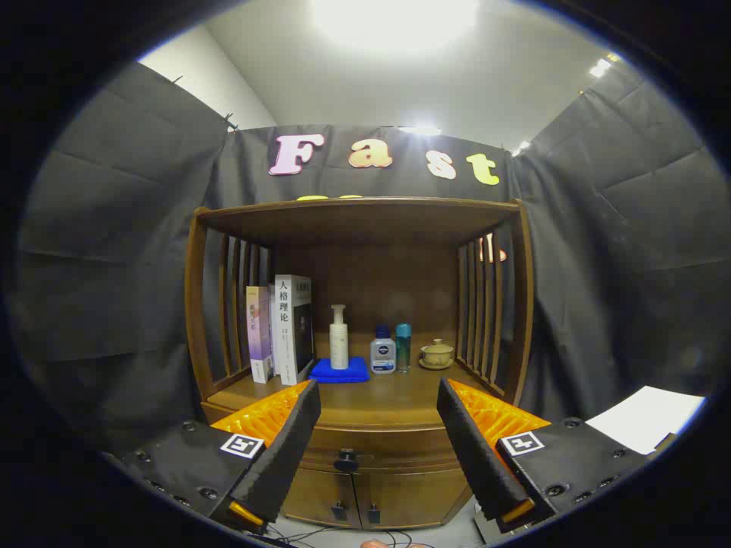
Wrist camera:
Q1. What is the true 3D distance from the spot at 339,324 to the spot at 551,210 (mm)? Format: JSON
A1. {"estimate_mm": 1236}

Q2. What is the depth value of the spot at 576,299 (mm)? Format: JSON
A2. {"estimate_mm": 763}

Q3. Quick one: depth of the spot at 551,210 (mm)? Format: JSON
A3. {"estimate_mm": 1002}

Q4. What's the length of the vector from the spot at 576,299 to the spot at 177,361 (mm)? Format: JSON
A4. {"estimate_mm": 1630}

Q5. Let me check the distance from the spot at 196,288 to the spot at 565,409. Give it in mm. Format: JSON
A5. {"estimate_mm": 1322}

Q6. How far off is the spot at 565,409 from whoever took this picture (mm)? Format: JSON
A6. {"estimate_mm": 633}

